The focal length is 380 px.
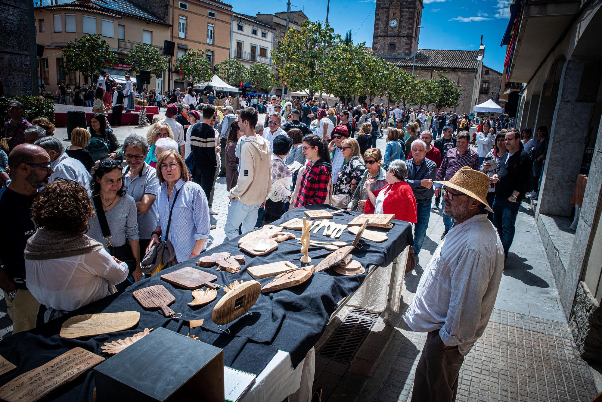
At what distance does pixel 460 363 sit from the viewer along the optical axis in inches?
100

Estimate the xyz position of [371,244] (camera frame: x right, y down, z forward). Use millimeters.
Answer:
(649, 400, 3445)

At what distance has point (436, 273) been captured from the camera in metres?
2.53

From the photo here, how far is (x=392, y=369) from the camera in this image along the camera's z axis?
3.42m

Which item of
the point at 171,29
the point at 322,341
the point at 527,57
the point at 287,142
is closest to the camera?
the point at 322,341

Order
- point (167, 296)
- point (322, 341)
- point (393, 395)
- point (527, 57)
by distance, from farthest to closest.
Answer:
point (527, 57), point (322, 341), point (393, 395), point (167, 296)

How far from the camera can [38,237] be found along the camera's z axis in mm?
2158

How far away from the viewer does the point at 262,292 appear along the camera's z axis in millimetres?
2525

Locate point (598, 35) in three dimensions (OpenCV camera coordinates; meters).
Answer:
(4.10, -2.28, 5.19)

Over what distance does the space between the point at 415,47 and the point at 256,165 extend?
63.5 metres

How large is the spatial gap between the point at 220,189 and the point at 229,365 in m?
7.61

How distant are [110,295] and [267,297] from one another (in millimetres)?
974

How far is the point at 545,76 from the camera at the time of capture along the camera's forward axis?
10.3 metres

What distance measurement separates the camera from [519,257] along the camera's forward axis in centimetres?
607

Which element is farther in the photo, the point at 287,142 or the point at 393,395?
the point at 287,142

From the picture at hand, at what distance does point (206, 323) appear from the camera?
2.14 metres

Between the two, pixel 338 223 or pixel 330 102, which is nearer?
pixel 338 223

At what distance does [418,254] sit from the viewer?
588 centimetres

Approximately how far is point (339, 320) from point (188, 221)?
6.51ft

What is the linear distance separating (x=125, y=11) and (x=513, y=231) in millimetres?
39957

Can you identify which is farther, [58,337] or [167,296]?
[167,296]

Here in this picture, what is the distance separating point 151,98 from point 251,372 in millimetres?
27417

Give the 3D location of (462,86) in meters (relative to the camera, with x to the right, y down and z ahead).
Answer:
(23.86, -16.82, 55.47)
